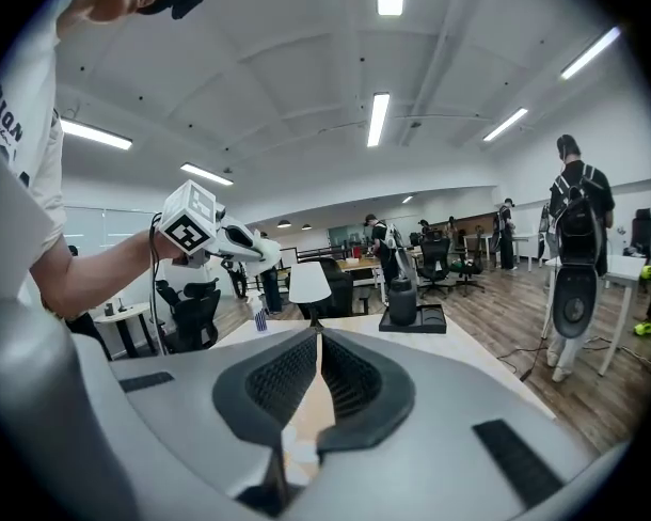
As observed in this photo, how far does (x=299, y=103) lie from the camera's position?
2078 millimetres

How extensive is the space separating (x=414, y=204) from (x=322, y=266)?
187.53 inches

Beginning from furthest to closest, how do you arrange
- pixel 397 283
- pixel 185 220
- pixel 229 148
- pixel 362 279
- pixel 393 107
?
pixel 362 279, pixel 229 148, pixel 393 107, pixel 397 283, pixel 185 220

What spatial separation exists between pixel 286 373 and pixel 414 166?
4.474 m

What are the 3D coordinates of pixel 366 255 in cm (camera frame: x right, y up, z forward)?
(86.3, 9.8, 333.6)

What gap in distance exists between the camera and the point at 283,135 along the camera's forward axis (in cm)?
288.6

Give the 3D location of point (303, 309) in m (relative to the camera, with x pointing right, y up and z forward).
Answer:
(-0.172, -0.386, 1.249)

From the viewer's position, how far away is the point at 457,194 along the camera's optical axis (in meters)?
4.130

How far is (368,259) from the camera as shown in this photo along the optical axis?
3.109 m

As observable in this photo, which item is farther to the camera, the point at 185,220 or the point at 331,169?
the point at 331,169

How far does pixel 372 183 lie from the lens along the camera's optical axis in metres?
3.469

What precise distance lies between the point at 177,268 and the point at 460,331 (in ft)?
14.072

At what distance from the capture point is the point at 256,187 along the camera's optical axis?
3926mm

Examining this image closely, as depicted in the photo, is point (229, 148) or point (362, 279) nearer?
point (229, 148)

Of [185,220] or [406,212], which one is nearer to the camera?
[185,220]

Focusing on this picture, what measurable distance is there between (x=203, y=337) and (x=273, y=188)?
3.691 metres

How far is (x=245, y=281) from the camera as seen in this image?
4.284 meters

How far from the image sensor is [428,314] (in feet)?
2.336

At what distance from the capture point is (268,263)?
34.6 centimetres

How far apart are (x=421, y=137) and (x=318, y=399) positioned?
4.909m

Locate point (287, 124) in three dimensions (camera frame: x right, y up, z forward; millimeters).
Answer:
(-752, 2733, 2583)

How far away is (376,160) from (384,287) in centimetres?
292.9

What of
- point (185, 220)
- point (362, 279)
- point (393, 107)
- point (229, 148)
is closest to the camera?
point (185, 220)
